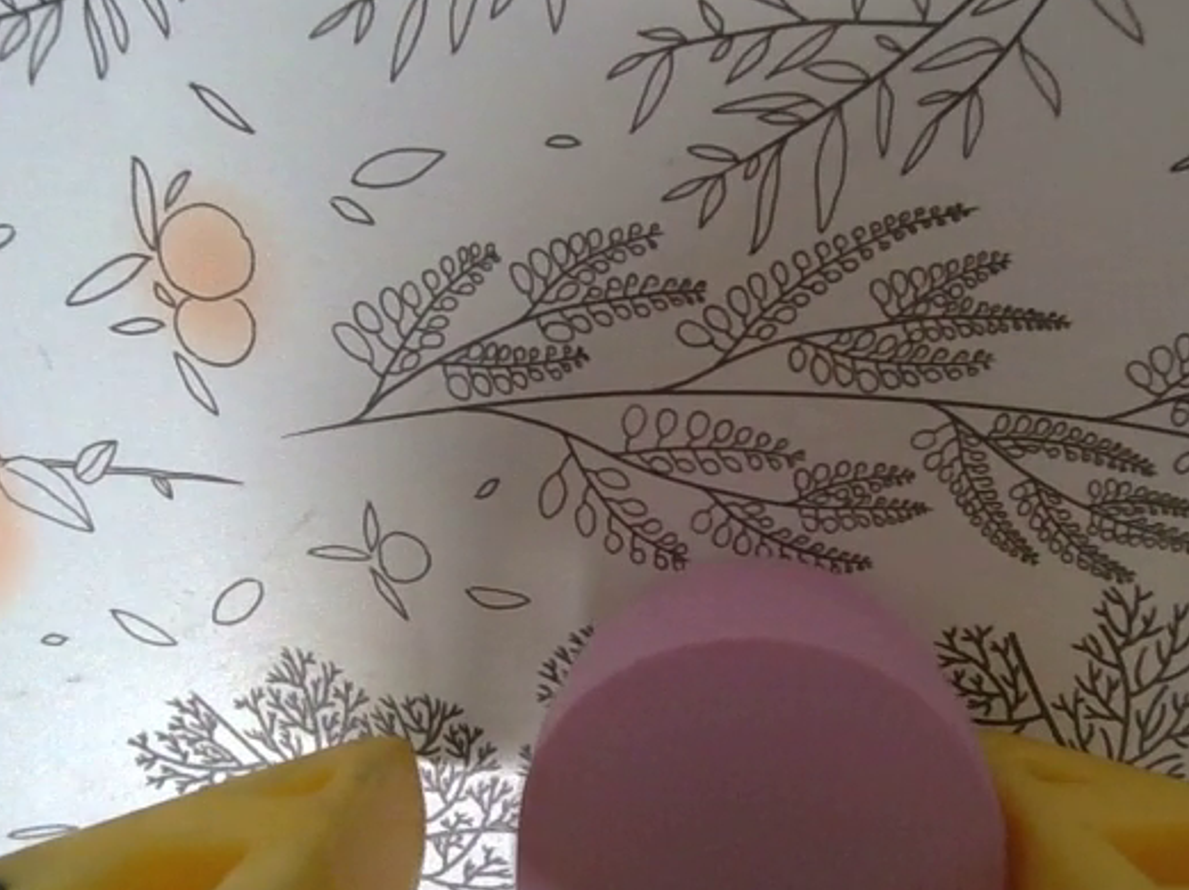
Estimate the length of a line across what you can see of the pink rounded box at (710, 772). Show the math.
Real span ~ 3.6 cm
Edge pixels: (530, 772), (987, 772)
Span in the image = 987 - 530 = 457 px
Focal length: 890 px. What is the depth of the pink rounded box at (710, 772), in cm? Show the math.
Distance = focal length * real span / span in the image = 890 * 3.6 / 457 = 7.0 cm
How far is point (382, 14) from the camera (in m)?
0.083
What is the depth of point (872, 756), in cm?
6.9
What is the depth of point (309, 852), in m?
0.068
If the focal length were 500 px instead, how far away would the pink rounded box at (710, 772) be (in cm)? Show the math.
Distance = focal length * real span / span in the image = 500 * 3.6 / 457 = 3.9 cm
